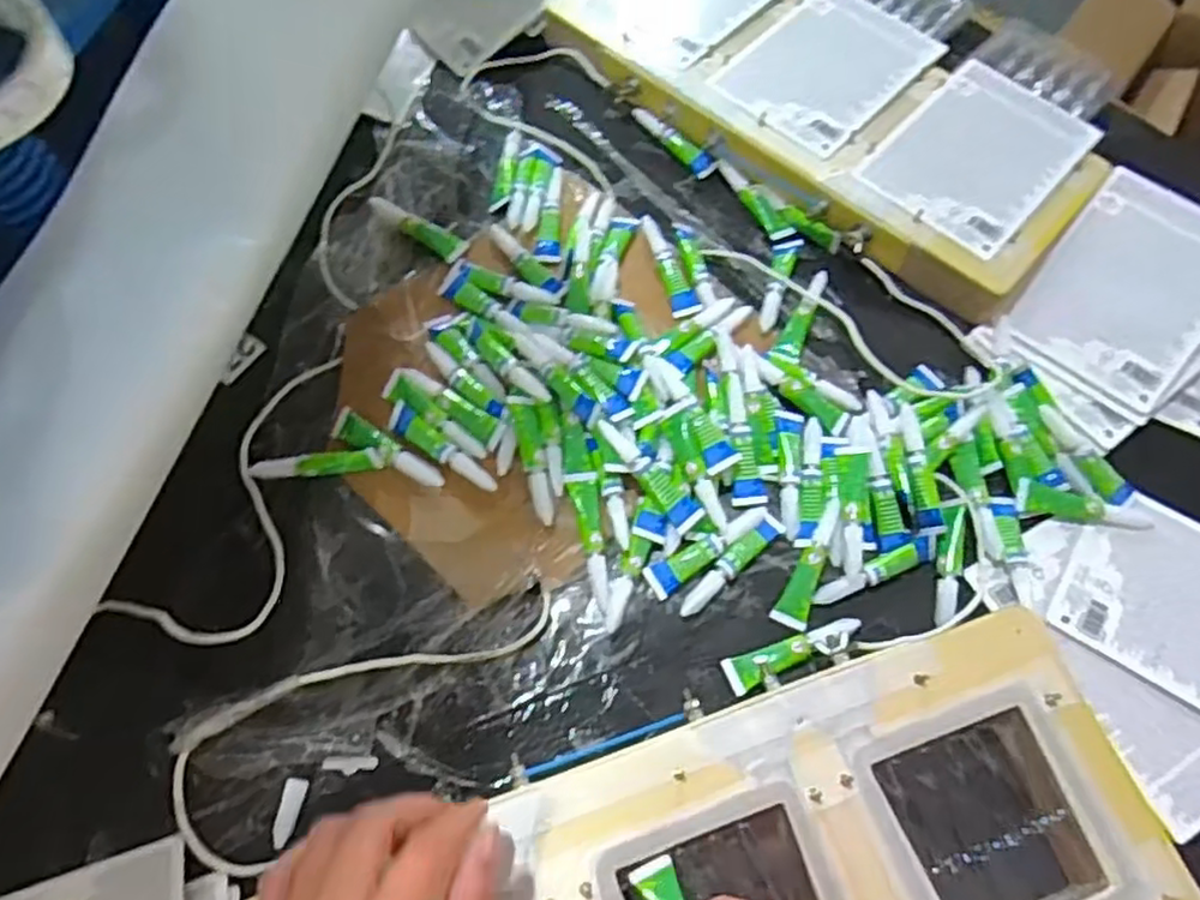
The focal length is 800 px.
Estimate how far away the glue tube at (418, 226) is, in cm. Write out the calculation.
Opposite edges: (369, 198), (462, 256)
Physical size ≈ 8.0 cm
Apparent size = √((462 - 369)² + (256 - 198)²) = 110 px
Distance from the camera = focal length · physical size / apparent size = 800 · 8.0 / 110 = 58.2 cm
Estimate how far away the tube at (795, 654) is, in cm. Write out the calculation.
Opposite edges: (722, 672), (861, 625)
Physical size ≈ 8.2 cm
Apparent size = √((861 - 722)² + (672 - 625)²) = 147 px
Distance from the camera = focal length · physical size / apparent size = 800 · 8.2 / 147 = 44.6 cm
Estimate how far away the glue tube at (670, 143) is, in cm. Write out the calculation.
Opposite edges: (638, 107), (712, 174)
Physical size ≈ 7.8 cm
Apparent size = √((712 - 638)² + (174 - 107)²) = 100 px
Distance from the camera = focal length · physical size / apparent size = 800 · 7.8 / 100 = 62.4 cm
